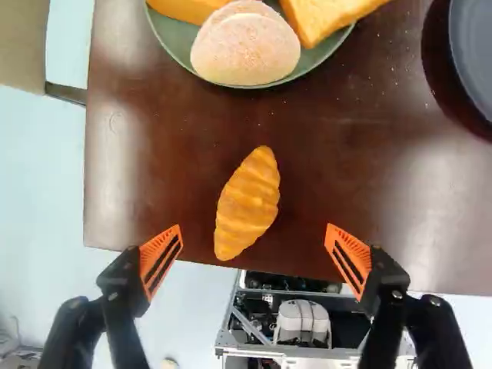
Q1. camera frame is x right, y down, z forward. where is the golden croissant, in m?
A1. [-0.004, 0.009, 0.196]

